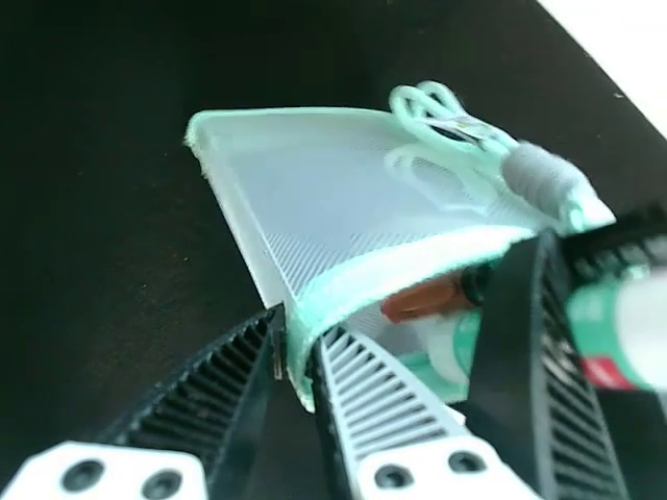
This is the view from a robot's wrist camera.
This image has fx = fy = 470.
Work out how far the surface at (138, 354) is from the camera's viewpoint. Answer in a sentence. The camera is 28.4 centimetres from the surface at (138, 354).
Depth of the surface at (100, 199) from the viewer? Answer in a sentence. The surface at (100, 199) sits about 28.9 centimetres away.
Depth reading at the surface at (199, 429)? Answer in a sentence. Its depth is about 9.0 centimetres.
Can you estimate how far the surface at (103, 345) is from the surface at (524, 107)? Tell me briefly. Around 32.9 centimetres.
